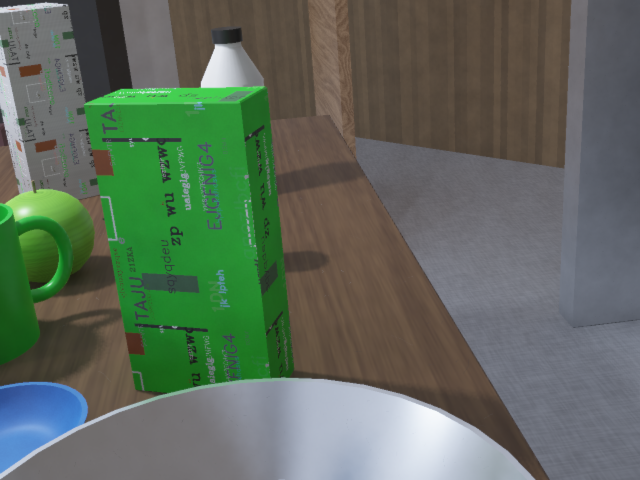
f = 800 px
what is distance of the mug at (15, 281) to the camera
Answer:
about 0.529 m
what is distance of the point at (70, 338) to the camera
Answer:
about 0.556 m
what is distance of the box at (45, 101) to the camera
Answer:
about 0.812 m
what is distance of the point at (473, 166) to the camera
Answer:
about 2.958 m
